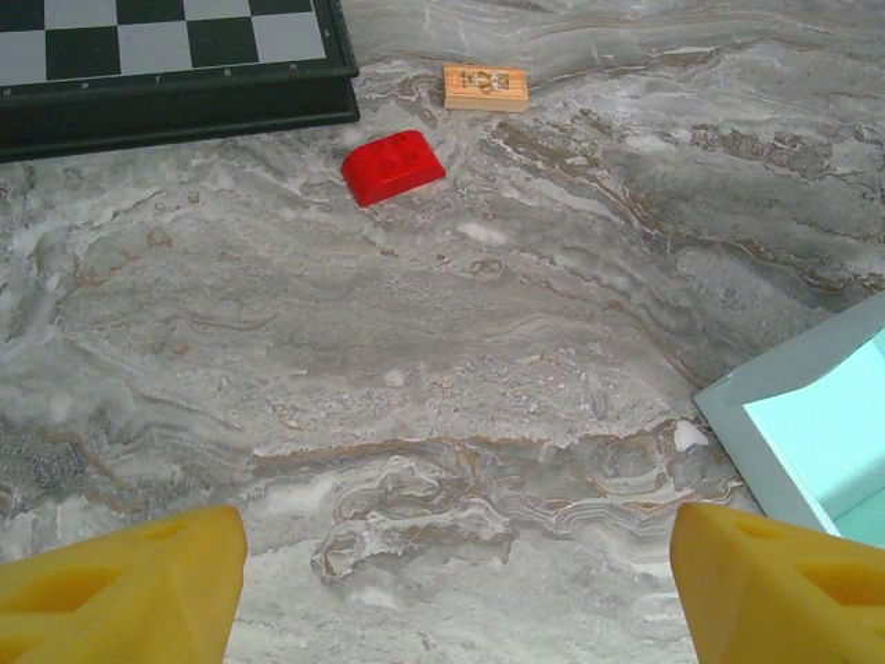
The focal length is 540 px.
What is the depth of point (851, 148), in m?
0.43
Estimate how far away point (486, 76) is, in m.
0.39
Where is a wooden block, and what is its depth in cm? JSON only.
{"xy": [474, 89], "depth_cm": 38.5}
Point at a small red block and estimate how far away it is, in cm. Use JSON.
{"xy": [394, 165], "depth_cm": 34.8}
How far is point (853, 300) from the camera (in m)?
0.38
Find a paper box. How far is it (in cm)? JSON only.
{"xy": [797, 415], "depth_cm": 33.7}
